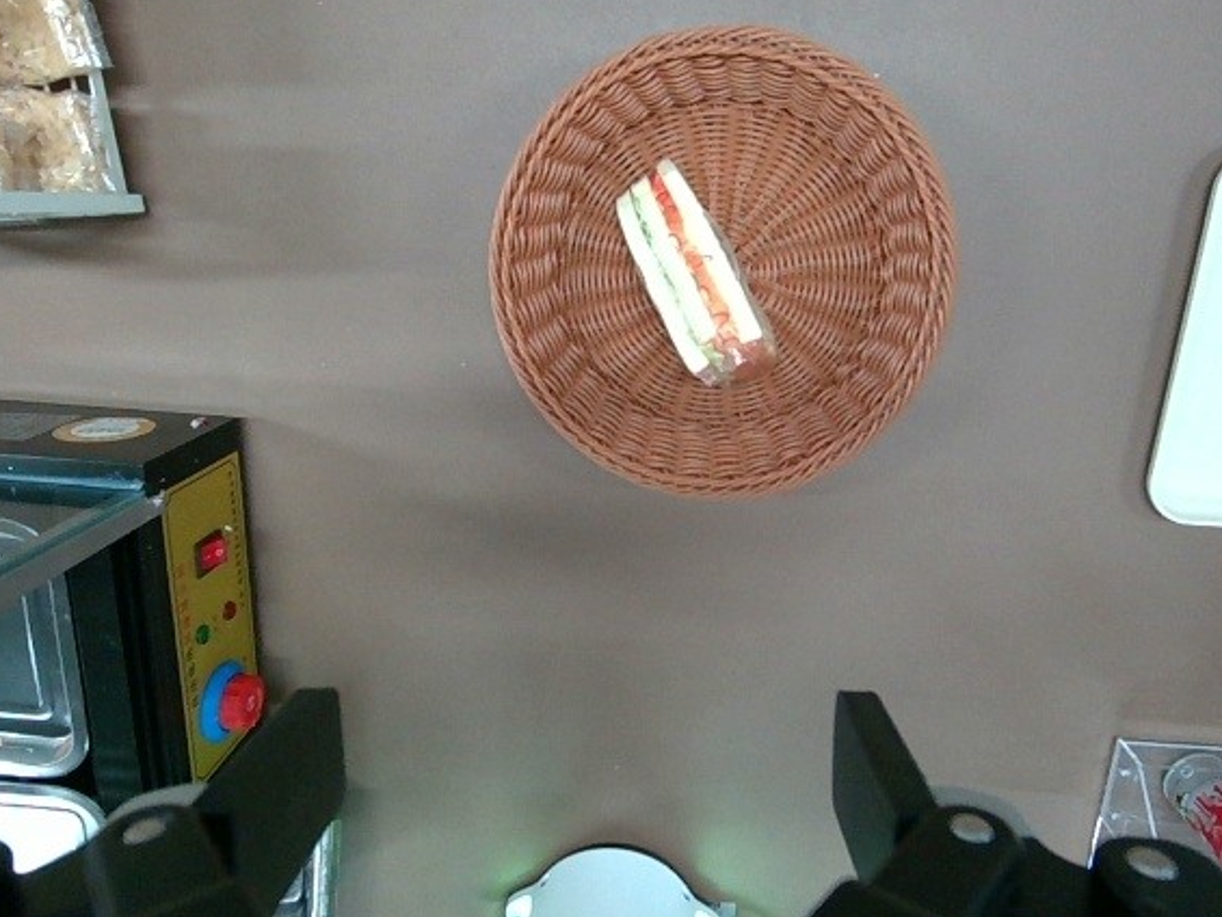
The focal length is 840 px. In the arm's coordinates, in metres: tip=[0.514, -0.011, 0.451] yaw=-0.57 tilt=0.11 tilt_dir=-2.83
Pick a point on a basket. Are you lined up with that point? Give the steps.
Basket: at (870, 373)
Spot straight below the gripper: (677, 357)
Gap right in the picture ~ 0.130 m
Gap up in the picture ~ -0.009 m
Picture right, in the arm's axes = (cos(yaw), sin(yaw)) = (cos(-0.57), sin(-0.57)) = (0.842, -0.540)
Picture up, in the arm's axes = (-sin(yaw), cos(yaw)) = (0.540, 0.842)
Move = gap right * picture right + gap up * picture up = 0.130 * (0.842, -0.540) + (-0.009) * (0.540, 0.842) = (0.105, -0.078) m
Target = tip + move = (0.514, -0.011) + (0.105, -0.078) = (0.619, -0.089) m
Length of the move = sqrt(0.105**2 + (-0.078)**2) = 0.131 m
Lined up (within 0.02 m)? 0.131 >= 0.02, so no
